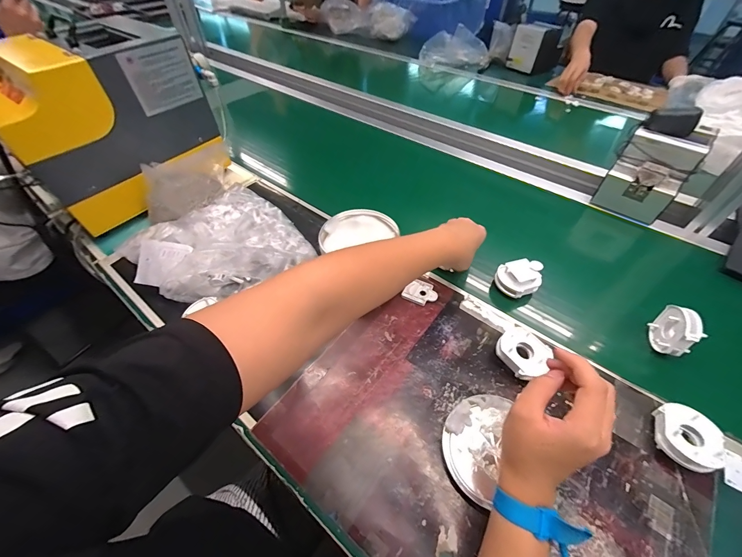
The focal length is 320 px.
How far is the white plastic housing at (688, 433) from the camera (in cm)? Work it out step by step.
Edges: (652, 413), (724, 463)
Real size ~ 10.6 cm
Size in the image = sqrt((724 - 652)**2 + (463 - 413)**2) = 88 px
Distance from the camera = focal length * real size / size in the image = 320 * 10.6 / 88 = 38.5 cm
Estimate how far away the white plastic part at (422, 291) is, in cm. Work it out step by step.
Edges: (405, 286), (437, 299)
Real size ~ 5.9 cm
Size in the image = sqrt((437 - 405)**2 + (299 - 286)**2) = 35 px
Distance from the camera = focal length * real size / size in the image = 320 * 5.9 / 35 = 53.9 cm
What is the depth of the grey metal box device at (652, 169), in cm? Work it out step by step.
Edges: (701, 130), (641, 224)
Real size ~ 23.6 cm
Size in the image = sqrt((701 - 641)**2 + (224 - 130)**2) = 112 px
Distance from the camera = focal length * real size / size in the image = 320 * 23.6 / 112 = 67.4 cm
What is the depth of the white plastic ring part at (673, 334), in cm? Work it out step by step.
Edges: (647, 335), (707, 335)
Real size ~ 8.8 cm
Size in the image = 707 - 647 = 60 px
Distance from the camera = focal length * real size / size in the image = 320 * 8.8 / 60 = 46.9 cm
